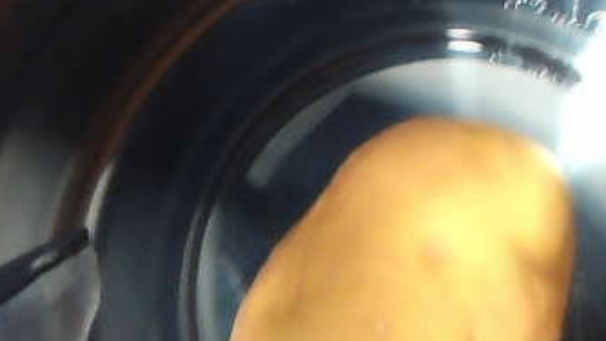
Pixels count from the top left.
the potato camera distance (centimetres): 14
